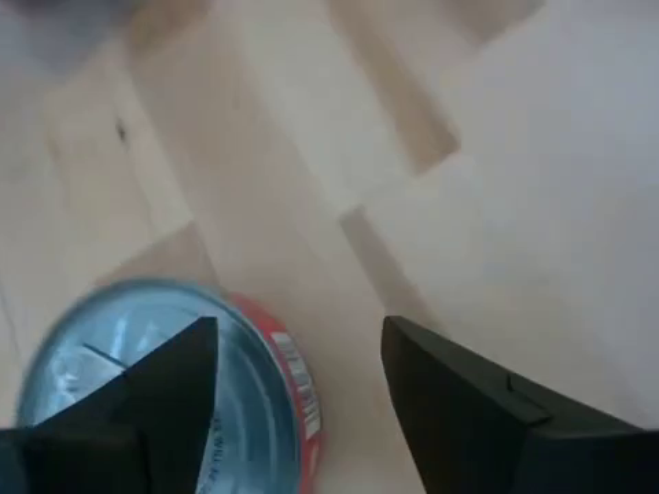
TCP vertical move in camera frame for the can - down
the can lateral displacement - 10mm left
